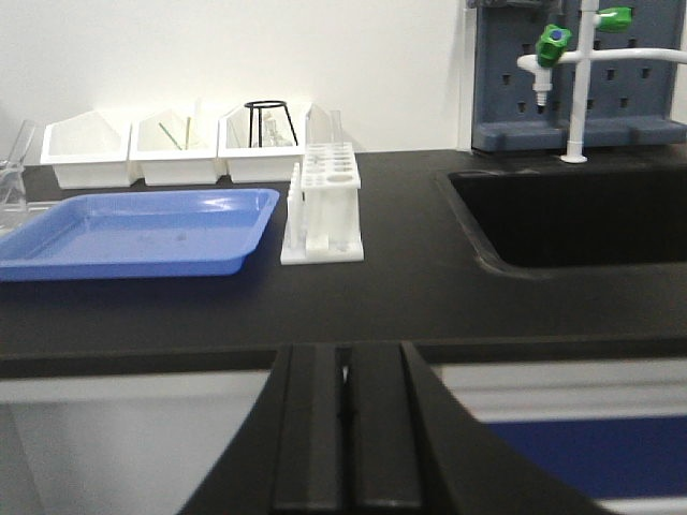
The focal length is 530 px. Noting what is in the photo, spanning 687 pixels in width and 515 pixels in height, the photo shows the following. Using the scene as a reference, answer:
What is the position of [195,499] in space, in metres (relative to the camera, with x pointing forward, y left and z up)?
(0.071, 0.019, -0.034)

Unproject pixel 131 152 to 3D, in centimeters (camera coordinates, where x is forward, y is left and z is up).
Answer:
(93.5, 36.7, 15.6)

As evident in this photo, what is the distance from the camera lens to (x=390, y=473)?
0.272ft

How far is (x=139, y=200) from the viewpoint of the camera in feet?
2.643

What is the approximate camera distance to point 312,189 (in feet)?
1.938

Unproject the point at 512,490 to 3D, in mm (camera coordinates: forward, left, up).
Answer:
(69, -22, -32)

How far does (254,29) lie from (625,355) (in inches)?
35.49

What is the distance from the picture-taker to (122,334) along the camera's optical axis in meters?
0.498

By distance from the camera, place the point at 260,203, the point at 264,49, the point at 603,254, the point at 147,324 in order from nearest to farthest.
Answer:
the point at 147,324 < the point at 260,203 < the point at 603,254 < the point at 264,49

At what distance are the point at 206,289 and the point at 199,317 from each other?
0.058 m

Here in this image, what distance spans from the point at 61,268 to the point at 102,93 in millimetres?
655

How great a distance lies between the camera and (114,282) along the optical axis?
0.597 m

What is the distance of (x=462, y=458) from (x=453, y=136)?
111.6cm

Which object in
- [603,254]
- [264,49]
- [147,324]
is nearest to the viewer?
[147,324]

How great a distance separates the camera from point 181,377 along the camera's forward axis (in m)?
0.479

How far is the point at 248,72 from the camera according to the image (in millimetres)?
1096

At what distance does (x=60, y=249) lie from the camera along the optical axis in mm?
700

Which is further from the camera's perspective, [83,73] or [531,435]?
[83,73]

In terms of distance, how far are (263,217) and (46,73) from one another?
28.60 inches

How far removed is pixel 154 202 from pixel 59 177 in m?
0.279

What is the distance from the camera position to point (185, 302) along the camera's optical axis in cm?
54.9

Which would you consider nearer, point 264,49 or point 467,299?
point 467,299

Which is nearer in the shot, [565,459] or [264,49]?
[565,459]
